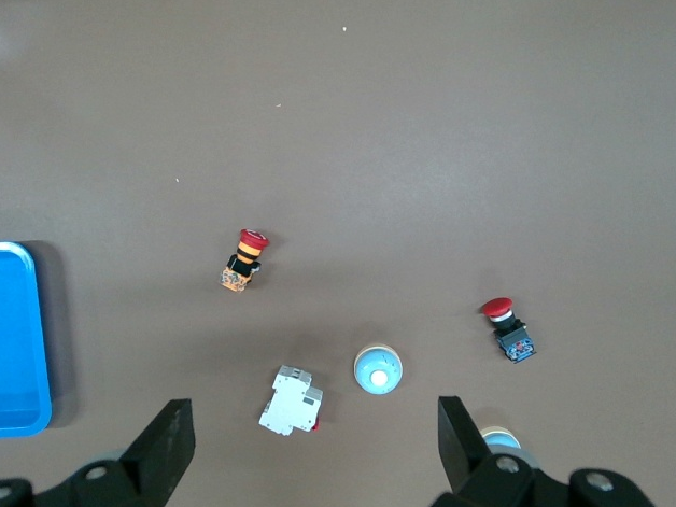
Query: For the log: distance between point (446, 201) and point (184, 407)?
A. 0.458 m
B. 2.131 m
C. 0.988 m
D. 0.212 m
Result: A
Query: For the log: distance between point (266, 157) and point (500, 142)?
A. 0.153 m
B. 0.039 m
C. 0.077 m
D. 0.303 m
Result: D
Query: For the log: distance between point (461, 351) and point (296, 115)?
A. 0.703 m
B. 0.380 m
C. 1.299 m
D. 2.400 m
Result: B
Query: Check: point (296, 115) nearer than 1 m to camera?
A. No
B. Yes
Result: B
